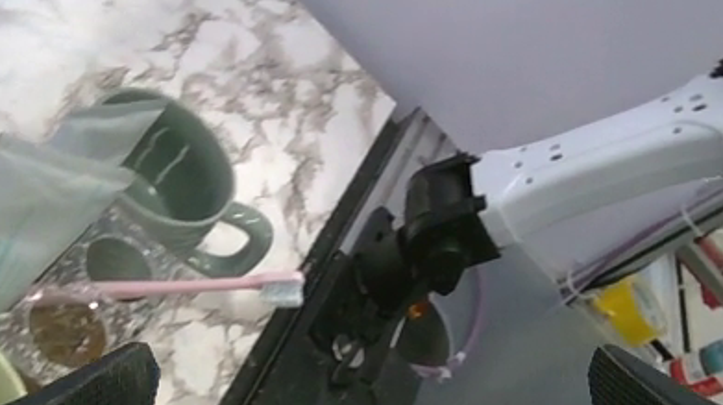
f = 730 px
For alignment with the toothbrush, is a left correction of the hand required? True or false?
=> True
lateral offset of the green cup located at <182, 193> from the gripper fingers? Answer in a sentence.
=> It comes to 13.6 centimetres left.
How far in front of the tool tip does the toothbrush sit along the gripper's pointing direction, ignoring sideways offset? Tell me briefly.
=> 13.6 centimetres or so.
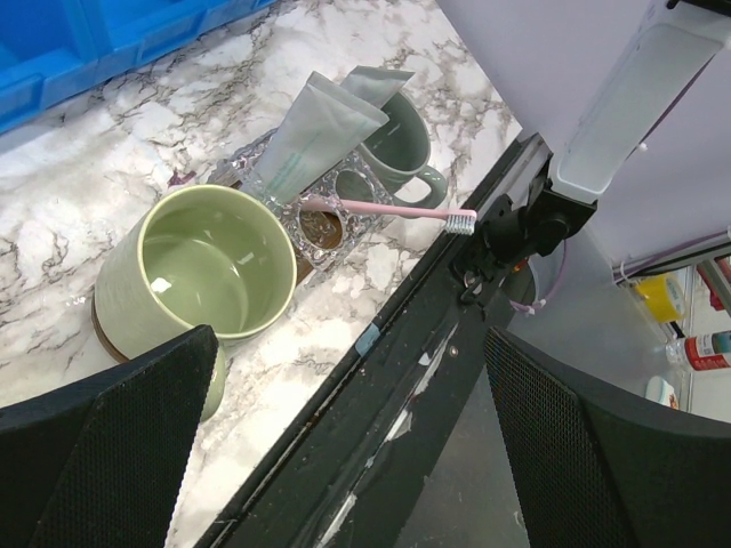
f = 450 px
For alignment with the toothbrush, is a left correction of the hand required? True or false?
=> False
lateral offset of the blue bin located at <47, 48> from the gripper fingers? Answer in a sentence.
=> It comes to 20.6 centimetres left.
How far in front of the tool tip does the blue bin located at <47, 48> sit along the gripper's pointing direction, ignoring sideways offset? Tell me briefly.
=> 22.5 centimetres or so.
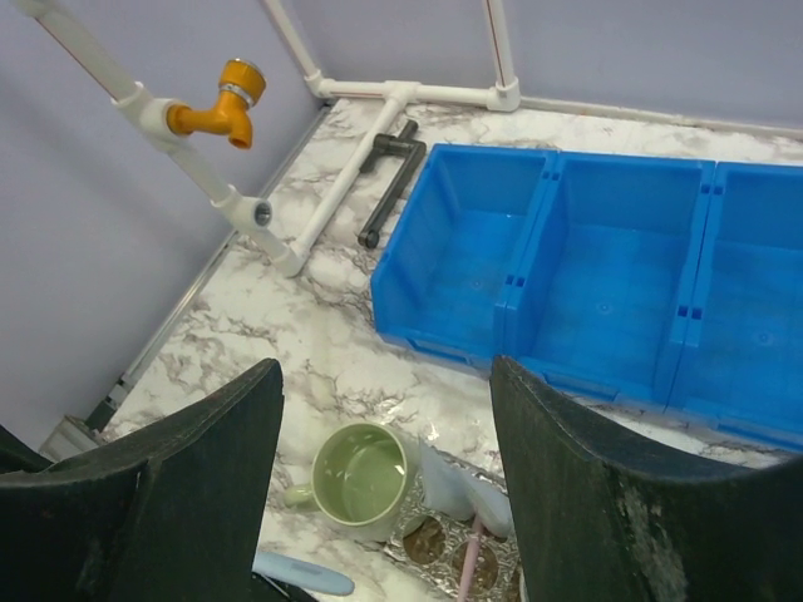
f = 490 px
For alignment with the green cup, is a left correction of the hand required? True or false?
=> True
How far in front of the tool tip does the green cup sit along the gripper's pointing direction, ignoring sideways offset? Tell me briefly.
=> 12.3 centimetres or so.
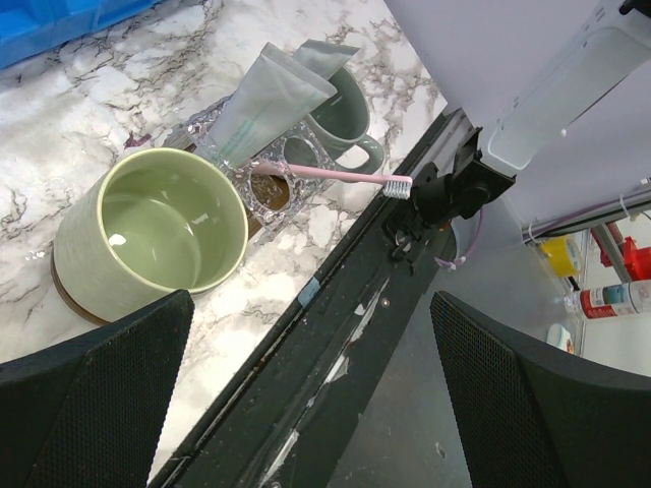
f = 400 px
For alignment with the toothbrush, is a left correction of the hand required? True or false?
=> False
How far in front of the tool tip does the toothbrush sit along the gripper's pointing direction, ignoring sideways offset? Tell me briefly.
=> 15.2 centimetres or so.
